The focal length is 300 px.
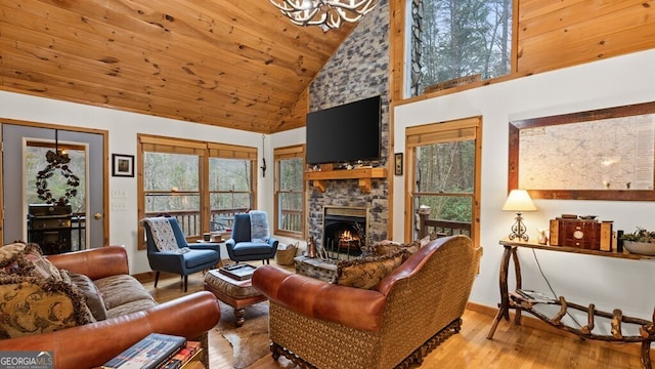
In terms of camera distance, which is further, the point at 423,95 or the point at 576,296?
the point at 423,95

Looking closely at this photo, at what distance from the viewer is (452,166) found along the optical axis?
13.0ft

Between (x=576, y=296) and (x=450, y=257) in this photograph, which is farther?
(x=576, y=296)

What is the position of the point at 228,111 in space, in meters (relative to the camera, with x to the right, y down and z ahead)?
(-1.78, -1.32, 5.43)

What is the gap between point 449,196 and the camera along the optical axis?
3859 mm

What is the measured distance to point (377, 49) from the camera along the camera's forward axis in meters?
4.64

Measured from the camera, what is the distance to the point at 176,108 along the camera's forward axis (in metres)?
4.94

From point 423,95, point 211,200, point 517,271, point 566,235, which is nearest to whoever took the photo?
point 566,235

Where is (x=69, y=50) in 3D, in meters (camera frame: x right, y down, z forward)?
(-3.04, -1.57, 3.55)

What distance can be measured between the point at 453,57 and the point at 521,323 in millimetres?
3303

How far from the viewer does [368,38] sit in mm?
4773

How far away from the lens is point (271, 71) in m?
5.04

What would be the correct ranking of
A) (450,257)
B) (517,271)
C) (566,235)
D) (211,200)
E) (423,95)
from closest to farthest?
(450,257) → (566,235) → (517,271) → (423,95) → (211,200)

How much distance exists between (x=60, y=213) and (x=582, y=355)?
236 inches

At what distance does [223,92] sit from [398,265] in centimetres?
421

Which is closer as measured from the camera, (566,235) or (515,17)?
(566,235)

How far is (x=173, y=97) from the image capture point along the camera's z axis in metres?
4.73

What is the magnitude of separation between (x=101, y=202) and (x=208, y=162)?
5.69 ft

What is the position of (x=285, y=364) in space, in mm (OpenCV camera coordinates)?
(-334, 1411, 2375)

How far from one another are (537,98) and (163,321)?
12.3 ft

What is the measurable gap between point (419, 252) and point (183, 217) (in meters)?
4.60

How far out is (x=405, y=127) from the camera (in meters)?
4.24

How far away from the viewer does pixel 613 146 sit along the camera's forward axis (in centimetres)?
273
